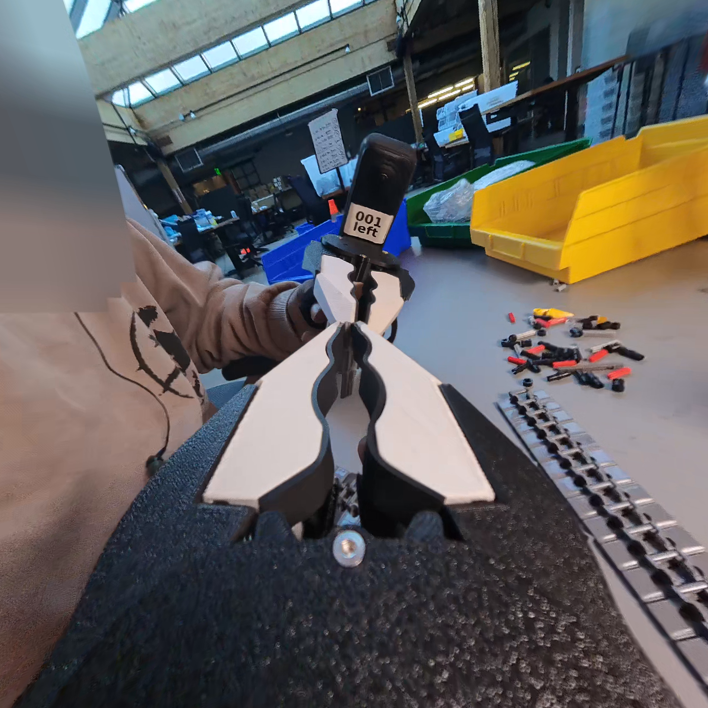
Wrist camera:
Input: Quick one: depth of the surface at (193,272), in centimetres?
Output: I'd say 39 centimetres.
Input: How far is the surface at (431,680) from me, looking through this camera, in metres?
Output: About 0.04 metres from the camera.
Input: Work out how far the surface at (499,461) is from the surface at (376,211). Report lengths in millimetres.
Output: They're about 241 millimetres apart.
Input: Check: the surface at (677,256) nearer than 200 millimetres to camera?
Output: No.
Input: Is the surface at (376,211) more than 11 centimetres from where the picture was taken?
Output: Yes.
